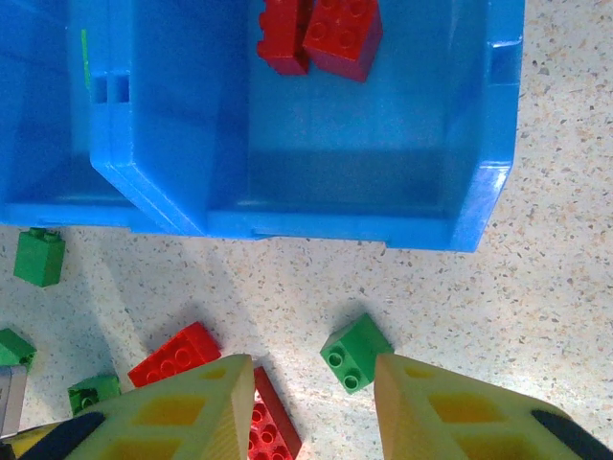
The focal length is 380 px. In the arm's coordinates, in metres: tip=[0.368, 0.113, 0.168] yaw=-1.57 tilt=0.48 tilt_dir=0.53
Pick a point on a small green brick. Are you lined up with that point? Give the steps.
Small green brick: pixel (350, 352)
Where the gripper would land: (373, 275)
Gap right in the picture ~ -0.011 m
Gap up in the picture ~ -0.042 m
Picture right, in the arm's axes = (cos(yaw), sin(yaw)) = (cos(-1.57), sin(-1.57)) = (0.001, -1.000)
Picture up, in the arm's axes = (-sin(yaw), cos(yaw)) = (1.000, 0.001)
Move = gap right * picture right + gap up * picture up = -0.011 * (0.001, -1.000) + (-0.042) * (1.000, 0.001) = (-0.042, 0.011) m
New position = tip + move = (0.368, 0.113) + (-0.042, 0.011) = (0.326, 0.124) m
Length of the move = sqrt((-0.042)**2 + 0.011**2) = 0.043 m
Lined up (within 0.02 m)? 0.043 >= 0.02, so no
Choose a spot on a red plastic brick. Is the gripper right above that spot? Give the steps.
Red plastic brick: pixel (192, 349)
Where the gripper would land: (373, 275)
Gap right in the picture ~ -0.123 m
Gap up in the picture ~ -0.053 m
Picture right, in the arm's axes = (cos(yaw), sin(yaw)) = (cos(-1.57), sin(-1.57)) = (0.001, -1.000)
Picture up, in the arm's axes = (-sin(yaw), cos(yaw)) = (1.000, 0.001)
Move = gap right * picture right + gap up * picture up = -0.123 * (0.001, -1.000) + (-0.053) * (1.000, 0.001) = (-0.053, 0.123) m
New position = tip + move = (0.368, 0.113) + (-0.053, 0.123) = (0.315, 0.236) m
Length of the move = sqrt((-0.053)**2 + 0.123**2) = 0.134 m
Lined up (within 0.02 m)? 0.134 >= 0.02, so no
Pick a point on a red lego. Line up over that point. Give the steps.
Red lego: pixel (341, 42)
Where the gripper would land: (373, 275)
Gap right in the picture ~ -0.012 m
Gap up in the picture ~ 0.129 m
Picture right, in the arm's axes = (cos(yaw), sin(yaw)) = (cos(-1.57), sin(-1.57)) = (0.001, -1.000)
Picture up, in the arm's axes = (-sin(yaw), cos(yaw)) = (1.000, 0.001)
Move = gap right * picture right + gap up * picture up = -0.012 * (0.001, -1.000) + 0.129 * (1.000, 0.001) = (0.129, 0.012) m
New position = tip + move = (0.368, 0.113) + (0.129, 0.012) = (0.497, 0.125) m
Length of the move = sqrt(0.129**2 + 0.012**2) = 0.130 m
Lined up before moving (within 0.02 m)? 0.130 >= 0.02, so no
